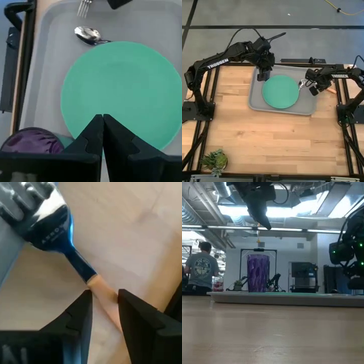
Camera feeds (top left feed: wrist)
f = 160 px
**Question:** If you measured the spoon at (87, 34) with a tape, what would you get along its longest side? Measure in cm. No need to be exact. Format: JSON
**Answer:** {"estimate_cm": 8}

